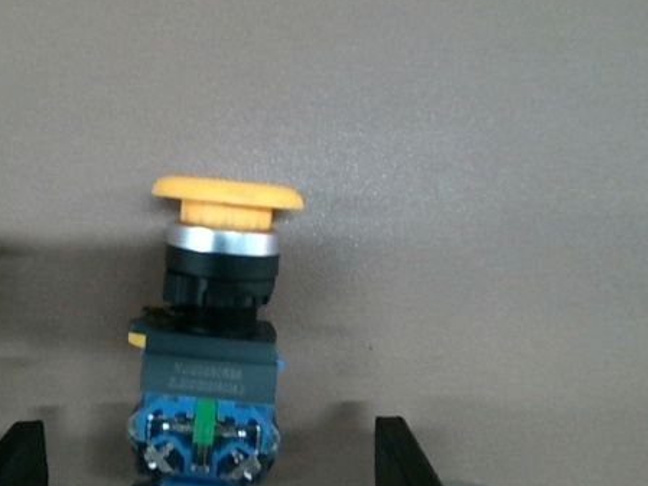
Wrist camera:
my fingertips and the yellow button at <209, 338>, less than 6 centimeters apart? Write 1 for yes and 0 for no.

1

